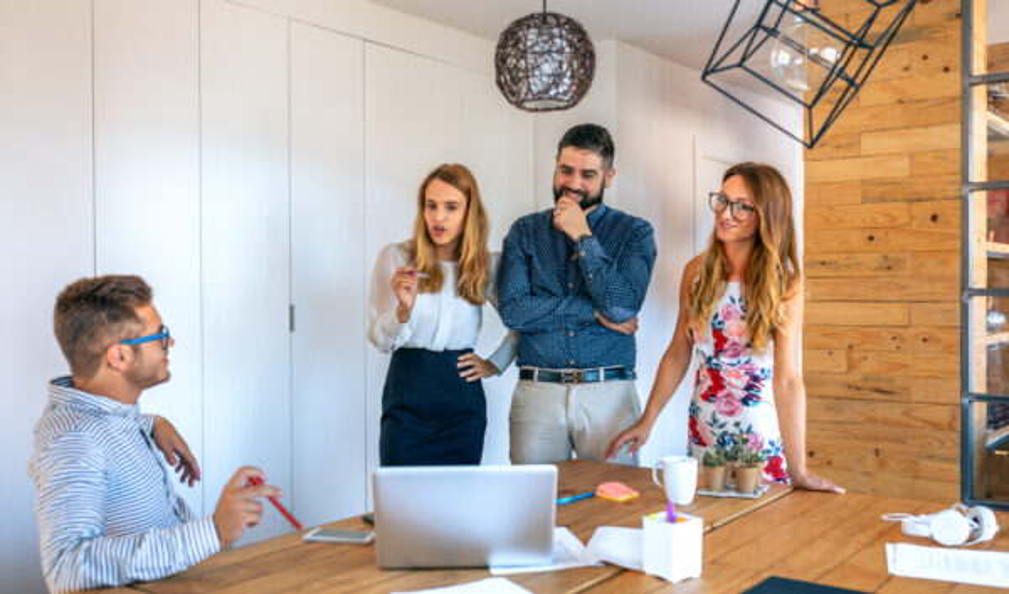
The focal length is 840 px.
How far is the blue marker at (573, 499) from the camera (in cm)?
192.4
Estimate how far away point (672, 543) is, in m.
1.397
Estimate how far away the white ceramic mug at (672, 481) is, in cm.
179.1
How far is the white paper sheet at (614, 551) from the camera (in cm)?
153.2
